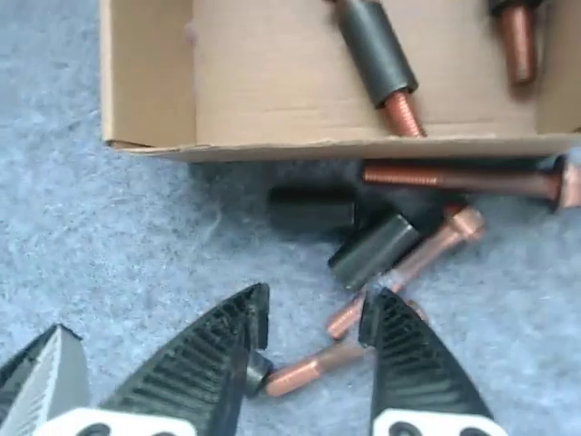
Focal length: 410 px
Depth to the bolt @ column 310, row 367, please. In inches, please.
It's about 6.5 in away.
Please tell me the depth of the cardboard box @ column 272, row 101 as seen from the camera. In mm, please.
That's 173 mm.
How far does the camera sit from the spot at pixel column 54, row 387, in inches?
I'd estimate 5.5 in.
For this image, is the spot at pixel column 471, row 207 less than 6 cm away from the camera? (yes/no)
no
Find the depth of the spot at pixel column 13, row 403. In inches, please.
I'd say 5.4 in.
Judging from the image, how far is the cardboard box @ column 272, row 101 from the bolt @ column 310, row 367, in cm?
~11.1 cm
